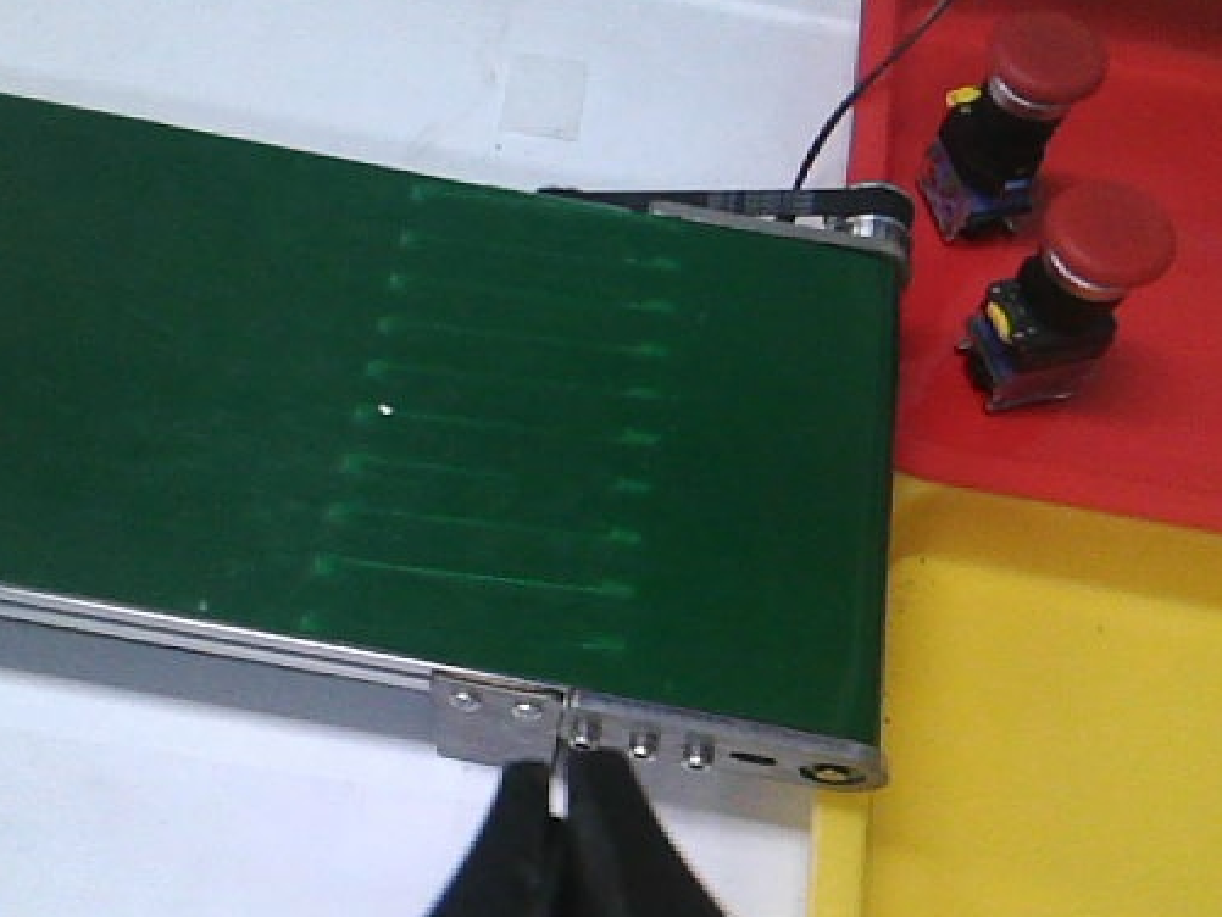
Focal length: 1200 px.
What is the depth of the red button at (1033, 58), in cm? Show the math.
Physical size: about 3.7 cm
Edge pixels: (991, 58), (1106, 58)
Size in pixels = 1106 - 991 = 115 px
Distance = focal length * physical size / size in pixels = 1200 * 3.7 / 115 = 38.6 cm
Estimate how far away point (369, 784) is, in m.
0.35
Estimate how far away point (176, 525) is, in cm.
30.1
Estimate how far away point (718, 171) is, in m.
0.45
